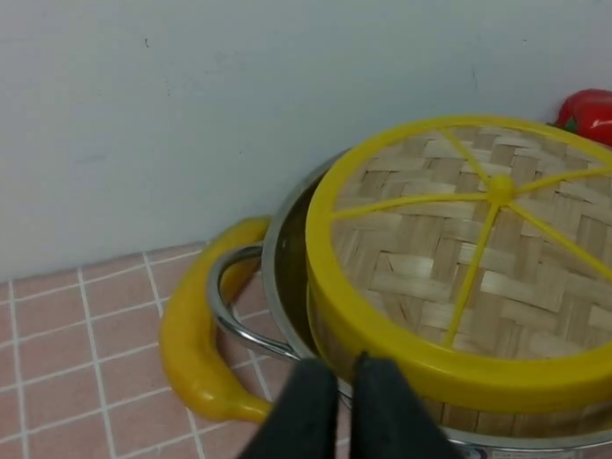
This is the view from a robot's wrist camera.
At which pixel can you see the lid, and how far away, in inches?
(501, 246), 16.3 in

